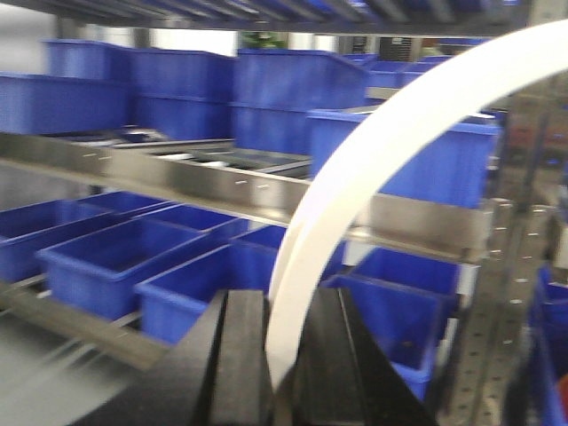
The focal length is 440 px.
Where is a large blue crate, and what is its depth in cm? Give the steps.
Pixel: (38, 104)
Opposite edges: (65, 77), (65, 131)
Size in pixels = 131 - 77 = 54 px
True size ~ 18.4 cm
Distance from the camera = focal length * true size / size in pixels = 440 * 18.4 / 54 = 149.9 cm
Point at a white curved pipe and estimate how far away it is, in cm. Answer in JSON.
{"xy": [511, 61], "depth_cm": 8.0}
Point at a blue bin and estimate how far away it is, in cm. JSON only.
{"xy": [90, 59], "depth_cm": 175.1}
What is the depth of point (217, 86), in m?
1.648
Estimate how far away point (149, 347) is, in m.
1.408
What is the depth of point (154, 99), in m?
1.705
